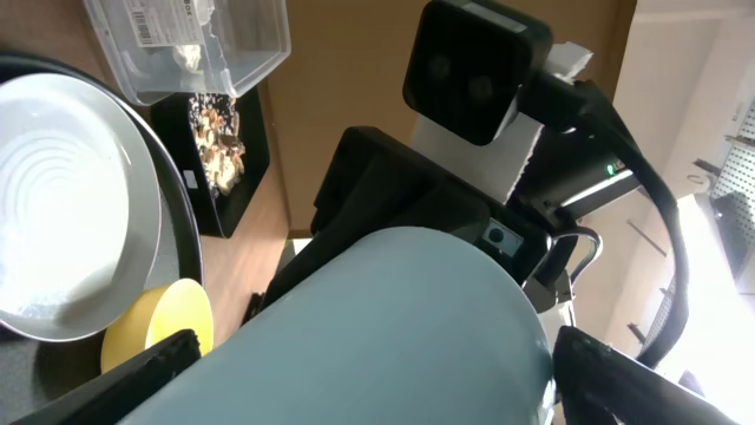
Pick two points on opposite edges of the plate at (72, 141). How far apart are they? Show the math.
True size ~ 18.8 cm
Opposite edges: (80, 80), (80, 338)
Apparent size = 338 - 80 = 258 px
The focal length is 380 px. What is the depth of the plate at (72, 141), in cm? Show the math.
Depth = focal length * true size / apparent size = 380 * 18.8 / 258 = 27.7 cm
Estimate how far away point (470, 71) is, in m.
0.132
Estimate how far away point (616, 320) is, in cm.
338.3
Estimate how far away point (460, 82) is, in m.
0.135
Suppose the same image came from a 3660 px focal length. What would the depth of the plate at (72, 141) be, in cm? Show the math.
Depth = focal length * true size / apparent size = 3660 * 18.8 / 258 = 266.7 cm
